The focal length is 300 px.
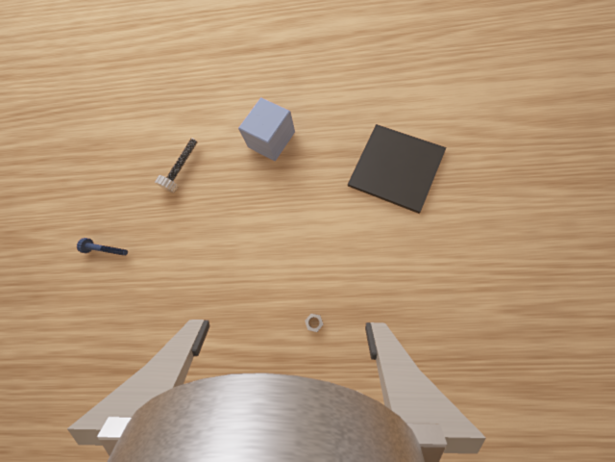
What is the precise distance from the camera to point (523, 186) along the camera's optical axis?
0.261 metres

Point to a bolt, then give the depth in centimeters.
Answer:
[177,168], 28.7 centimeters

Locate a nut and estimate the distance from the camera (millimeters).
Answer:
[307,322], 239 millimeters

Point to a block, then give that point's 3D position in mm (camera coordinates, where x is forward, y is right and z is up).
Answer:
(267, 129), at (264, -35, 89)

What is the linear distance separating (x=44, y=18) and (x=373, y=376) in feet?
1.856

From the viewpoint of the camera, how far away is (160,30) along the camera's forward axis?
0.358m

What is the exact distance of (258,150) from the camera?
28.9cm

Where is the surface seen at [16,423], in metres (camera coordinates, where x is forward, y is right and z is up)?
(0.246, -0.238, -0.157)

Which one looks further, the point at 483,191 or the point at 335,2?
the point at 335,2

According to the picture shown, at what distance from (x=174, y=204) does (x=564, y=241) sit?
34.2 cm

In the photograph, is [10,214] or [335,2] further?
[335,2]

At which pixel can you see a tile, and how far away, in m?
(397, 167), 0.272 m

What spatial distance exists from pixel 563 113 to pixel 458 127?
94 millimetres

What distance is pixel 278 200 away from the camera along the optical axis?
28.0 cm

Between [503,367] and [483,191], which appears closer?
[503,367]

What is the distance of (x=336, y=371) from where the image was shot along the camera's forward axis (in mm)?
233

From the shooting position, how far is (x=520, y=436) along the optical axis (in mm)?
210

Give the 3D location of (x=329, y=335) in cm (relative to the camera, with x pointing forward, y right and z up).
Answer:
(24.1, 1.7, -8.4)

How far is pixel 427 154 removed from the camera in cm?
27.3

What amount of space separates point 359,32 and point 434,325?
1.009 feet

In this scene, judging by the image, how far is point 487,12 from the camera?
31.8cm
